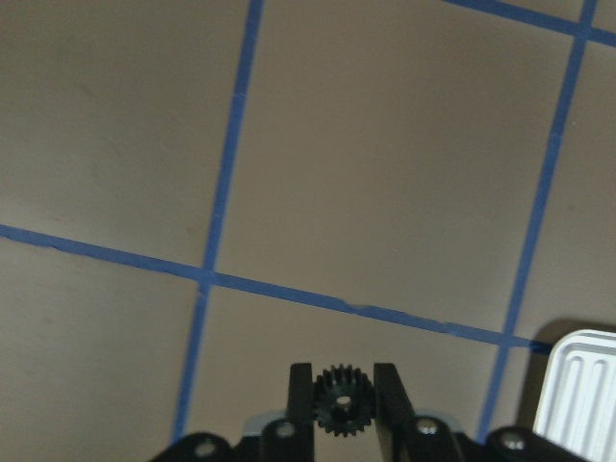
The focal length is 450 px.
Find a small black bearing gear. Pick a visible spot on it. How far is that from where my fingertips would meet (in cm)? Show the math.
Where the fingertips would meet: at (342, 392), depth ~ 16.0 cm
Small black bearing gear: at (343, 390), depth ~ 14.7 cm
Forward = object depth - fingertip depth = 14.7 - 16.0 = -1.3 cm
Right of the fingertips ~ -0.1 cm
Down from the fingertips ~ -0.5 cm
Straight-line distance = sqrt(forward**2 + right**2 + down**2) = sqrt((-1.3)**2 + (-0.1)**2 + (-0.5)**2) = 1.4 cm
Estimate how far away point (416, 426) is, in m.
0.113
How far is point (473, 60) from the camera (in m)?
0.326
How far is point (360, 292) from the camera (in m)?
0.345
